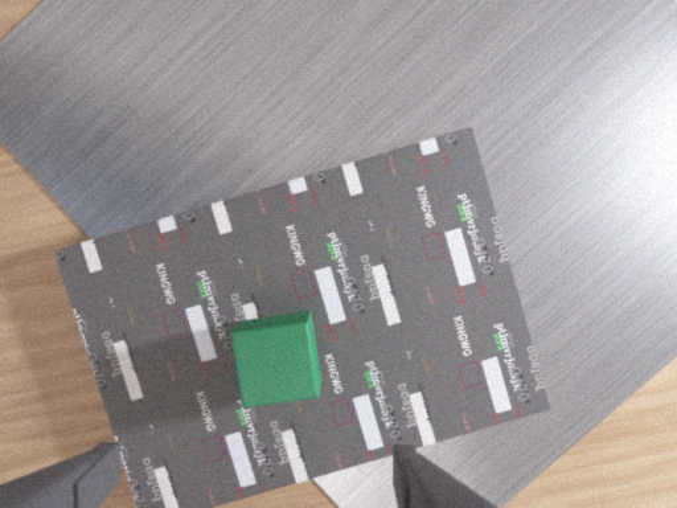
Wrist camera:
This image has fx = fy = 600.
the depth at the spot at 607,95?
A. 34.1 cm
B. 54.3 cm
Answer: A
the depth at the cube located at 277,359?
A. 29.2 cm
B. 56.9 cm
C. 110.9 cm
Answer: A
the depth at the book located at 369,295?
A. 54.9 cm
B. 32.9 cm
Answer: B
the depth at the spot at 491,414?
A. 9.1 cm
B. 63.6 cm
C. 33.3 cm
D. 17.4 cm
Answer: C
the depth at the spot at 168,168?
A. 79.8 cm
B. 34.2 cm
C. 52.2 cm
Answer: B
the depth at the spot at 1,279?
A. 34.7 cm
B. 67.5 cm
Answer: A
